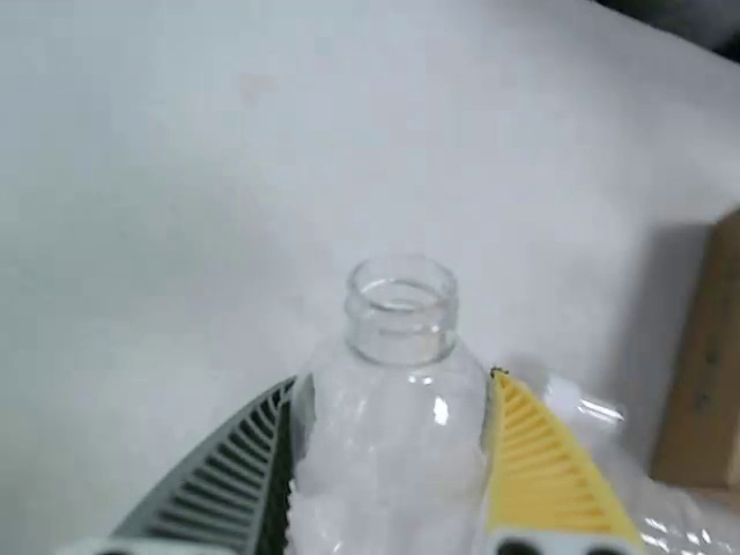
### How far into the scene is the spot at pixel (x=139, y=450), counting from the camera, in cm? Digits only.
23.2

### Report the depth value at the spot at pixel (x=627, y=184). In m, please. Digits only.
0.293

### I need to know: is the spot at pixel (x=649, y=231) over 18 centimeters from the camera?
Yes.

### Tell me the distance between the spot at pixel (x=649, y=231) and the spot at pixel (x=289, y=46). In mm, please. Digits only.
226

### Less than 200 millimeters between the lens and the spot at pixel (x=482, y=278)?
No.

